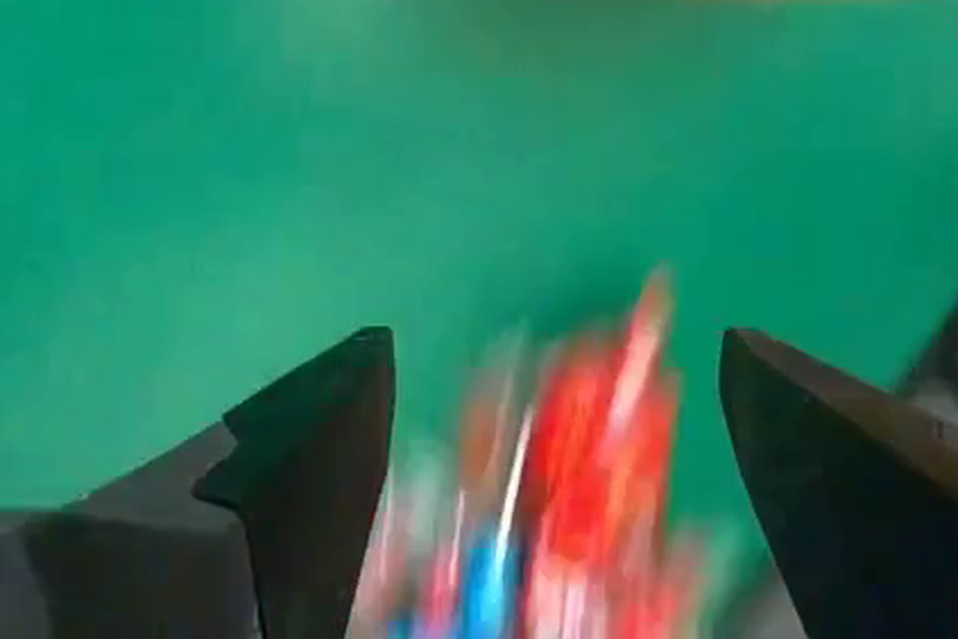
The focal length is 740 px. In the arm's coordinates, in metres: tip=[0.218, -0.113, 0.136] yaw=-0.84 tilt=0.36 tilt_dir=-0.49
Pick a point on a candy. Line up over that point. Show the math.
Candy: at (553, 483)
Going straight down, the gripper lands at: (385, 200)
Error right in the image ≈ 0.060 m
Error up in the image ≈ -0.116 m
Image right, in the arm's axes = (cos(yaw), sin(yaw)) = (cos(-0.84), sin(-0.84)) = (0.667, -0.745)
Image up, in the arm's axes = (-sin(yaw), cos(yaw)) = (0.745, 0.667)
Move = error right · image right + error up · image up = 0.060 · (0.667, -0.745) + (-0.116) · (0.745, 0.667) = (-0.046, -0.122) m
New position = tip + move = (0.218, -0.113) + (-0.046, -0.122) = (0.172, -0.235) m
Length of the move = √((-0.046)² + (-0.122)²) = 0.130 m
Lined up before moving (within 0.02 m)? 0.130 ≥ 0.02, so no
